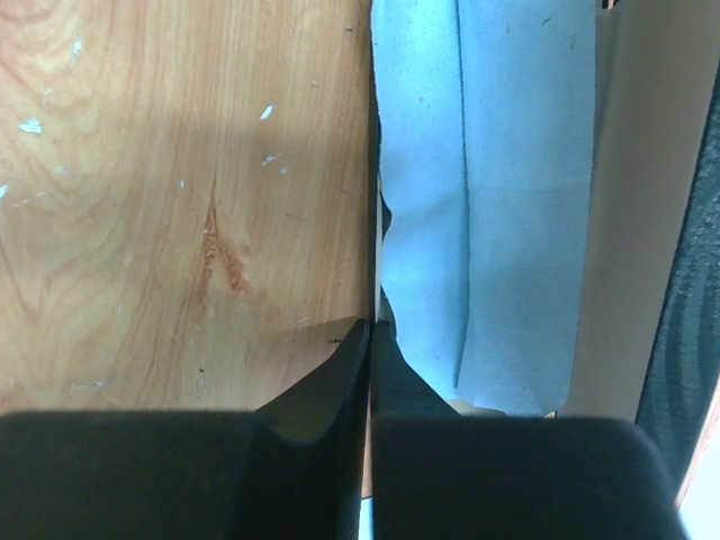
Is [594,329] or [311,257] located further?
[311,257]

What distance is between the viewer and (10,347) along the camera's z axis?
103 millimetres

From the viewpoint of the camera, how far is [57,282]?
103mm

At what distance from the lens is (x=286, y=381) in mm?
145

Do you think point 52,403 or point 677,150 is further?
point 52,403

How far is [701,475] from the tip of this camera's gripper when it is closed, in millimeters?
518

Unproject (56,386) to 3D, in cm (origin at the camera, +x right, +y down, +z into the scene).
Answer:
(-6.6, 2.6, 11.0)

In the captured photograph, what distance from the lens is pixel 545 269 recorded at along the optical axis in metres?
0.128

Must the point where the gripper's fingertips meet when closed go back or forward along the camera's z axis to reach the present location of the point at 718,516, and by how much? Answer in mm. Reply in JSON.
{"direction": "forward", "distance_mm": 316}

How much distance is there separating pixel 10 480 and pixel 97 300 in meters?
0.083

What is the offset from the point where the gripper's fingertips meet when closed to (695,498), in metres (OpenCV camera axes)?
(0.347, 0.221, 0.332)

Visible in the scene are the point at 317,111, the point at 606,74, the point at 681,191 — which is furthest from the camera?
the point at 317,111

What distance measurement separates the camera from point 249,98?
4.35 inches

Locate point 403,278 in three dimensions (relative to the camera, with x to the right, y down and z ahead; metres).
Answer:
(0.012, 0.002, 0.136)

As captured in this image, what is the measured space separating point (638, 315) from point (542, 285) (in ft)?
0.140

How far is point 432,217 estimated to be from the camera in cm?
13.3

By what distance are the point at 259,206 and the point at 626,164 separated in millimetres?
82

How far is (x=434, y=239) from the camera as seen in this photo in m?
0.135

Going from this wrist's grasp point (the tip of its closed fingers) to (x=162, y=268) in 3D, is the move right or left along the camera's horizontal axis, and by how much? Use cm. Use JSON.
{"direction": "left", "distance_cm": 4.9}

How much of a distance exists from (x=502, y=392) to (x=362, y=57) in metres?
0.104

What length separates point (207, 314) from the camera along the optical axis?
12.3 centimetres

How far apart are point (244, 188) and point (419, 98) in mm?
49

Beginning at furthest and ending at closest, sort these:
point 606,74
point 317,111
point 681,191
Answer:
1. point 317,111
2. point 606,74
3. point 681,191

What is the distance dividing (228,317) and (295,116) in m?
0.053

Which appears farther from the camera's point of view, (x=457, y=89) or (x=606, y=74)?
(x=457, y=89)

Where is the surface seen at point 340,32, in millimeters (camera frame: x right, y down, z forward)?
(-5, -57, 116)

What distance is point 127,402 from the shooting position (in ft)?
0.394
